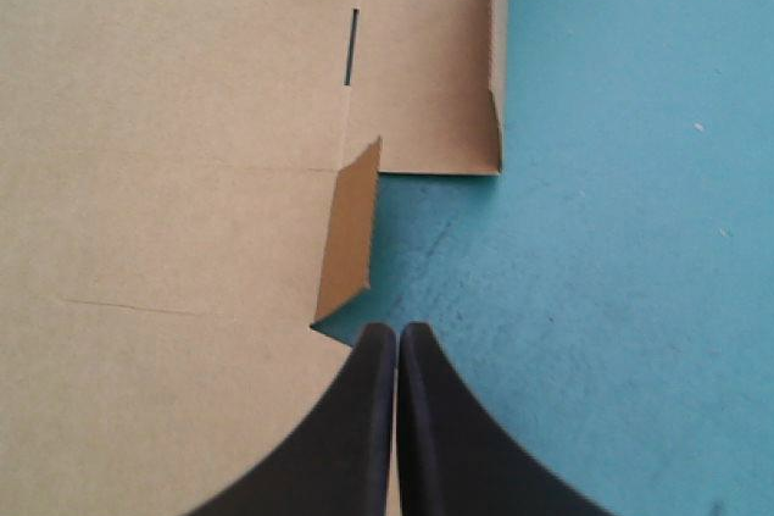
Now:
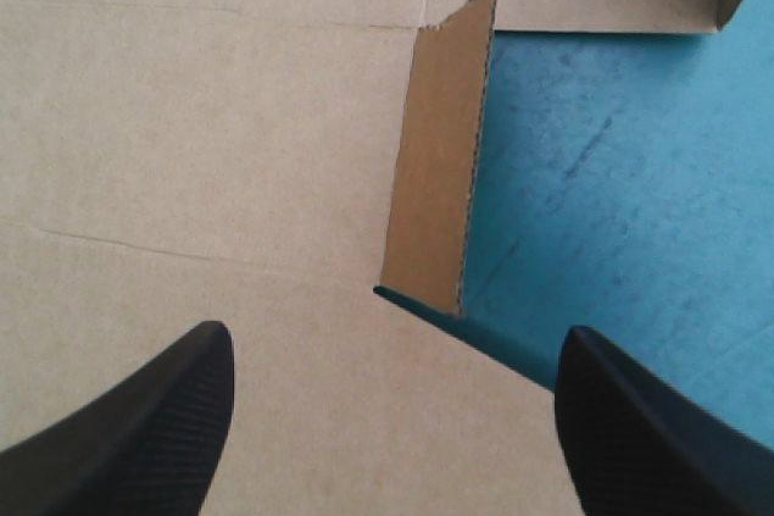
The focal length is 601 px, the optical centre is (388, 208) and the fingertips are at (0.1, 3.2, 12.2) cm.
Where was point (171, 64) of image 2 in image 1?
[173, 189]
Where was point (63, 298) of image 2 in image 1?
[73, 348]
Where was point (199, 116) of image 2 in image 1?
[191, 222]
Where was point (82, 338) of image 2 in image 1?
[84, 379]
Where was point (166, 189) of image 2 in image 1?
[163, 269]
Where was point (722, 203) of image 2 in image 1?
[513, 268]
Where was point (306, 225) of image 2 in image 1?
[264, 287]
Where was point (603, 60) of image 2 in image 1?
[444, 189]
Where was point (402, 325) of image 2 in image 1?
[328, 347]
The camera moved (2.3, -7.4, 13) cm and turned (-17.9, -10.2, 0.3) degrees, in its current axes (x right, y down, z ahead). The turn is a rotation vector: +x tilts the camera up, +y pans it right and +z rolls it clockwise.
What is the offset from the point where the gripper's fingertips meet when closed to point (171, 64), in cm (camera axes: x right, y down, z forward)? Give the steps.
Same point in image 1: (173, 189)
Lens distortion: small
Corrected for the turn = (173, 189) rotated by (17.9, 10.2, -0.3) degrees = (279, -1)
Disparity in x = 279 - 171 = 108 px
Pixels from centre = 279 - 388 = -109 px
Depth = (focal length · move right - pixels from centre · move ahead) / disparity = (601 · 2.3 - (-109) · 13) / 108 = (1382.3 - (-1417)) / 108 = 2799.3 / 108 = 25.9 cm
Right of the camera = (x - centre x) · depth / focal length = (171 - 388) · 25.9 / 601 = -9.4 cm
Down from the camera = (y - centre y) · depth / focal length = (64 - 208) · 25.9 / 601 = -6.2 cm
From the fingertips = (right, down, depth) - fingertips = (-9.4, -6.2, 25.9) - (0.1, 3.2, 12.2) = (-9.5, -9.4, 13.7) cm
Between the fingers? no
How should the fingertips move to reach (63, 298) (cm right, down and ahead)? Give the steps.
Same point in image 1: (73, 348)
Lens distortion: small
Corrected for the turn = (73, 348) rotated by (17.9, 10.2, -0.3) degrees = (205, 155)
Disparity in y = 155 - 298 = -143 px
Pixels from centre = 155 - 208 = -53 px
Depth = (focal length · move down - pixels from centre · move ahead) / disparity = (601 · (-7.4) - (-53) · 13) / (-143) = (-4447.4 - (-689)) / (-143) = -3758.4 / (-143) = 26.3 cm
Right of the camera = (x - centre x) · depth / focal length = (63 - 388) · 26.3 / 601 = -14.2 cm
Down from the camera = (y - centre y) · depth / focal length = (298 - 208) · 26.3 / 601 = 3.9 cm
From the fingertips = (right, down, depth) - fingertips = (-14.2, 3.9, 26.3) - (0.1, 3.2, 12.2) = (-14.3, 0.7, 14.1) cm
Between the fingers? no
